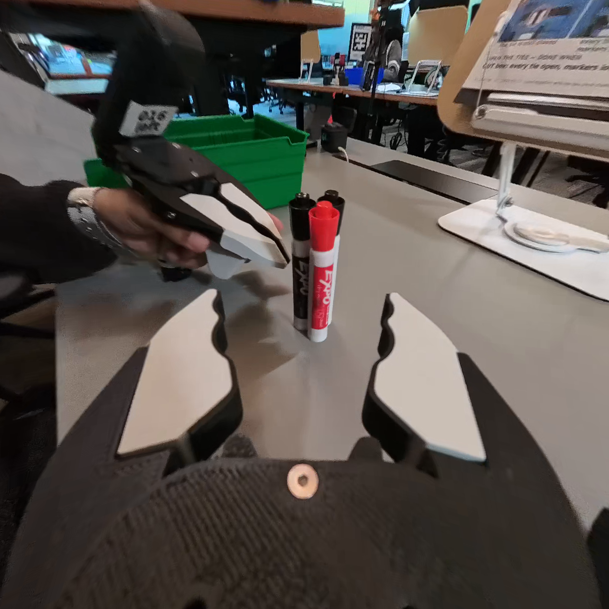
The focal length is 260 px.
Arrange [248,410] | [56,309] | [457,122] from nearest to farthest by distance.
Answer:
1. [248,410]
2. [56,309]
3. [457,122]

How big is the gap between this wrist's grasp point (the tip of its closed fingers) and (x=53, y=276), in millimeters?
297

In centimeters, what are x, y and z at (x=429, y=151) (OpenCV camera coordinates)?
(88.3, -108.3, 180.8)

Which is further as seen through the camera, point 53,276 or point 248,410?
point 53,276

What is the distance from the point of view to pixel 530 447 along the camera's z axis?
0.061 meters

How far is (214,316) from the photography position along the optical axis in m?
0.104

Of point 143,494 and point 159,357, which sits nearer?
point 143,494

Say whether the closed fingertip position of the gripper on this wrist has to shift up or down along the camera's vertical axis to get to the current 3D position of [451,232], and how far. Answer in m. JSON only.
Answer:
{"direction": "up", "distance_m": 0.097}

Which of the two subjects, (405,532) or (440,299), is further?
(440,299)

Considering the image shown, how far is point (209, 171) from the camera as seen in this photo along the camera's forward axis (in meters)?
0.224

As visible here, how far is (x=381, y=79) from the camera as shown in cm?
213.6

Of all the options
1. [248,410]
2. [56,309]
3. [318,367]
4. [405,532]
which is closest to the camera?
[405,532]

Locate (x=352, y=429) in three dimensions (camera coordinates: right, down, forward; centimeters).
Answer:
(3.3, 8.6, 17.6)

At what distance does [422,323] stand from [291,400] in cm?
12.3

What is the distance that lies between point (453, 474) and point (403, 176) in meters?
0.606

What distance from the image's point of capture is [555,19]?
0.773 feet

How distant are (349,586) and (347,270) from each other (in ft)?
0.931

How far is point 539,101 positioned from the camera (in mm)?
245

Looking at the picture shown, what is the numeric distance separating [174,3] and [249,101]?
12.862ft

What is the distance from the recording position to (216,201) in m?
0.208

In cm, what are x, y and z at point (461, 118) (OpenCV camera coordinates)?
(18.7, -22.1, 30.3)

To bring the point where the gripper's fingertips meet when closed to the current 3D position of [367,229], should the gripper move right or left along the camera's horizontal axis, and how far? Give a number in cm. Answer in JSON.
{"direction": "right", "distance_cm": 9.4}

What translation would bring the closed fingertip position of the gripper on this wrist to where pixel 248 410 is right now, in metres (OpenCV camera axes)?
(-0.040, 0.083, 0.038)

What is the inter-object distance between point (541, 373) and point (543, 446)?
0.211 feet

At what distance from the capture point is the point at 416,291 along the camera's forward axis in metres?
0.280

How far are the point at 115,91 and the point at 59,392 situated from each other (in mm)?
218

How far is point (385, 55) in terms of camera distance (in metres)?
2.024
